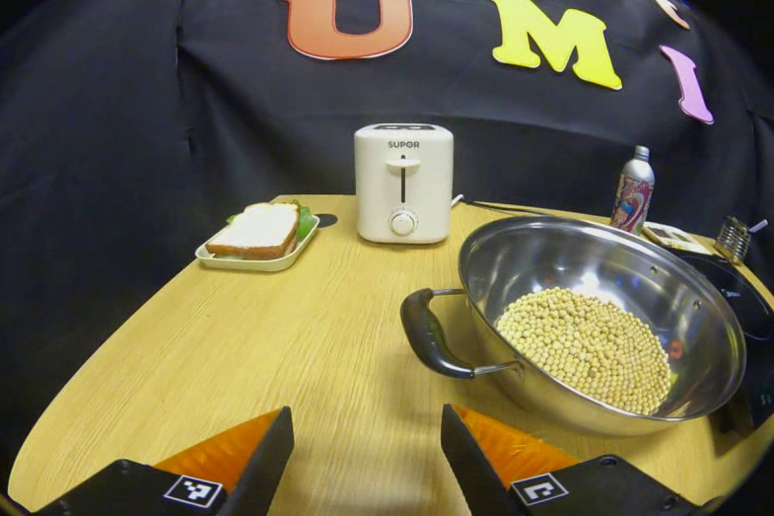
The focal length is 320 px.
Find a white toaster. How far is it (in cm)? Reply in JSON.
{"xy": [402, 151], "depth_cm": 30.0}
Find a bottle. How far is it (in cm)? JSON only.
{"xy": [635, 195], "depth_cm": 33.7}
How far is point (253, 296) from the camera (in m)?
0.288
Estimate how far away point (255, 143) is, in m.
0.543
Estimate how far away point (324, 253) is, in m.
0.359
